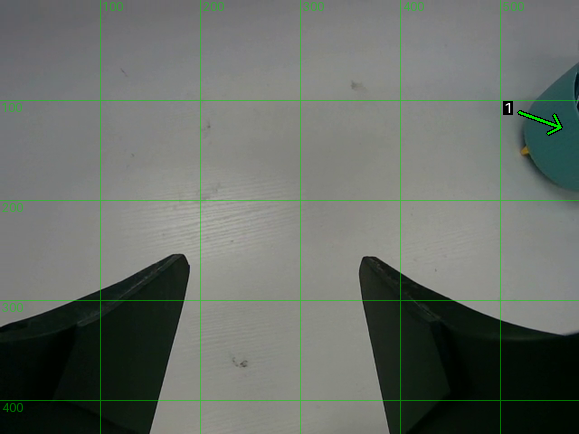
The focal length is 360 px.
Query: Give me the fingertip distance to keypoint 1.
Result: 37.8 centimeters.
